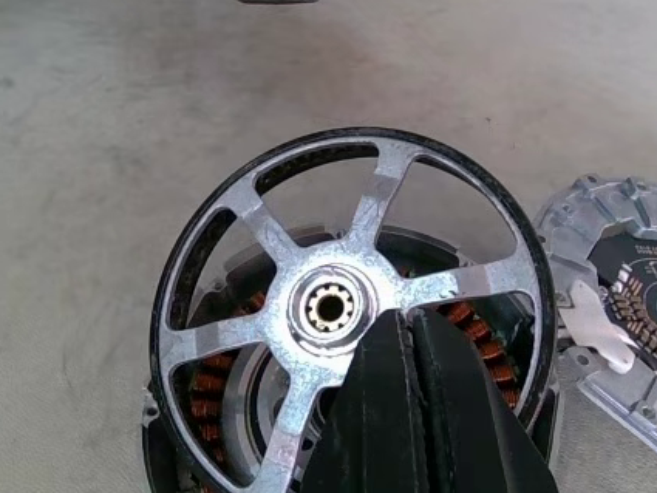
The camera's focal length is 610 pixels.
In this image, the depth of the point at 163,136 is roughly 21.3 centimeters.
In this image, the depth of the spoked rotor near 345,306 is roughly 10.4 centimeters.
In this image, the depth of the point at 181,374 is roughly 12.1 centimeters.
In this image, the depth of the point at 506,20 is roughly 24.1 centimeters.
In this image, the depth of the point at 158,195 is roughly 19.9 centimeters.
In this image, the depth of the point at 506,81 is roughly 22.0 centimeters.
